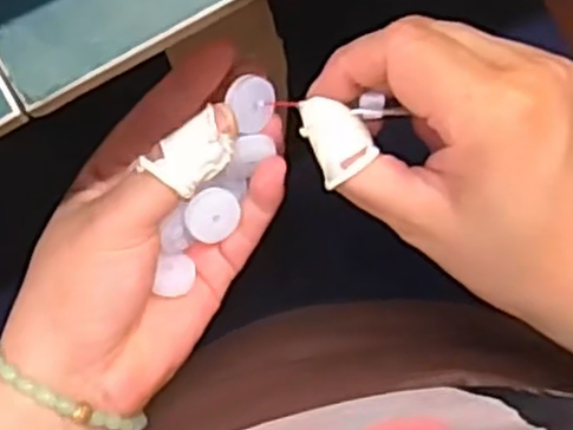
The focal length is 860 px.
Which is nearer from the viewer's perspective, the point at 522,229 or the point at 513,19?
the point at 522,229

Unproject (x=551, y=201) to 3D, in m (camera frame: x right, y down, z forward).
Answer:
(0.082, -0.004, 0.274)

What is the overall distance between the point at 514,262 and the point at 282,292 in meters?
0.176

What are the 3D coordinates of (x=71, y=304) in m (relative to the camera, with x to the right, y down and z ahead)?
(-0.076, 0.031, 0.300)

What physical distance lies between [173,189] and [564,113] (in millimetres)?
130

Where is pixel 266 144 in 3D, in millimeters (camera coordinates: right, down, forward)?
(-7, -26, 318)

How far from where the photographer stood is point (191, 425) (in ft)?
1.111

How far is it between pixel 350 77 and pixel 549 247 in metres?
0.085

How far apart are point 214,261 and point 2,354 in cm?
8.7

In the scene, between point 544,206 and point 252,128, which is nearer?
point 544,206

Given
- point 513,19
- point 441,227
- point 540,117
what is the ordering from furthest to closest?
point 513,19 → point 441,227 → point 540,117

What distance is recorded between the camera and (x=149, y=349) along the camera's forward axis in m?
0.322

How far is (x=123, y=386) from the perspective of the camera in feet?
1.036

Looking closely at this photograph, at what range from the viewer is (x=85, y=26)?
23.0cm

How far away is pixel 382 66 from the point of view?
286 mm

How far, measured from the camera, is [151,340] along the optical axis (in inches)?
12.69

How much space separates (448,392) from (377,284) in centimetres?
13.6

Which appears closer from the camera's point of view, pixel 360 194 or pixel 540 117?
pixel 540 117

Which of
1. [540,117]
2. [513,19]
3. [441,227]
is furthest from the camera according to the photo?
[513,19]

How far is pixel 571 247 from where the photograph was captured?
11.11 inches

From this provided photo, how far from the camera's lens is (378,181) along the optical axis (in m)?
0.296

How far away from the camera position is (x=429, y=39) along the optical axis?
278 millimetres

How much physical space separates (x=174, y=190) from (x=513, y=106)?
116 mm
